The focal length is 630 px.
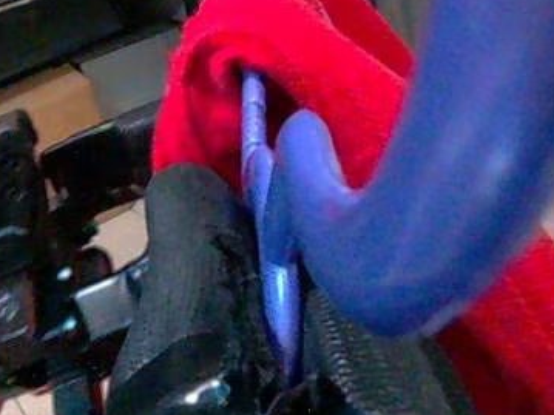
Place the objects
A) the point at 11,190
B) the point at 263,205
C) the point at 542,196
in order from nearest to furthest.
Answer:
the point at 542,196 → the point at 263,205 → the point at 11,190

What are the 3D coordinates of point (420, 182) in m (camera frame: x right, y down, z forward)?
(0.012, -0.002, 0.052)

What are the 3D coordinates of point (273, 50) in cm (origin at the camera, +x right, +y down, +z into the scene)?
(0.0, -2.3, 8.9)

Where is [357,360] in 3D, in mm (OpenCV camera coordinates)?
(8, 15, 63)

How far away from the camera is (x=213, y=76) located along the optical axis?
98 mm

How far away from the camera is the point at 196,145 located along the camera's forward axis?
10.2 cm

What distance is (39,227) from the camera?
13.7cm

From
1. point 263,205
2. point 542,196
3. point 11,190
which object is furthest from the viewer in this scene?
point 11,190

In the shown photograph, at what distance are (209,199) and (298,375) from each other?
25 millimetres

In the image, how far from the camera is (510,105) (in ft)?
0.165

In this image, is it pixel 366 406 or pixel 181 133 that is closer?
pixel 366 406

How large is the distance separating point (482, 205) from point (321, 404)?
0.084 ft

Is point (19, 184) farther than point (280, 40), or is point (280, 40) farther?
point (19, 184)

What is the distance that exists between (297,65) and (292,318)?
0.037 metres

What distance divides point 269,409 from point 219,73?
5.3 centimetres

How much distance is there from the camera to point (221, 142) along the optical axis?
10.1 cm

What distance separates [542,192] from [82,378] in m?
0.118

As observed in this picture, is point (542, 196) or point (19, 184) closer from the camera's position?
point (542, 196)

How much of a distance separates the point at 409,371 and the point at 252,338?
0.016m

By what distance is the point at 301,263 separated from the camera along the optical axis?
0.069 meters

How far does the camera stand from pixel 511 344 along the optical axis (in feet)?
0.280

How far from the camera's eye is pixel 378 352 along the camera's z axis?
6.5 centimetres

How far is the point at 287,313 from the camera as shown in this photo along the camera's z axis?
0.222ft
